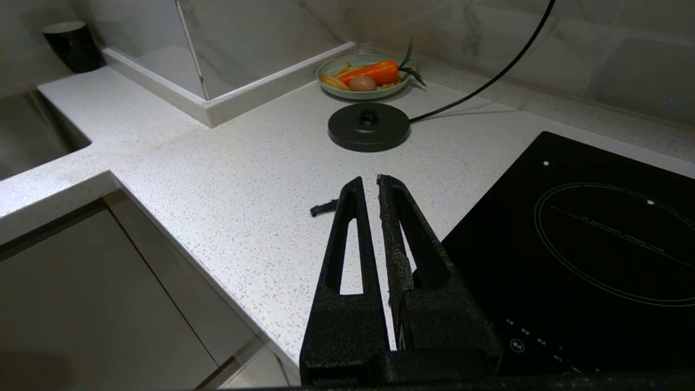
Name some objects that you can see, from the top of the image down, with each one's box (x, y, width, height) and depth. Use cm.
- black cup: [41, 21, 61, 52], 79.4 cm
- light green plate: [316, 54, 94, 46], 78.1 cm
- orange carrot: [338, 59, 61, 26], 69.8 cm
- brown egg: [349, 75, 27, 16], 67.6 cm
- metal sink: [0, 91, 91, 89], 81.3 cm
- small black plastic piece: [328, 102, 82, 50], 58.5 cm
- black induction cooktop: [443, 133, 252, 243], 38.7 cm
- small black plastic piece: [310, 199, 28, 18], 46.2 cm

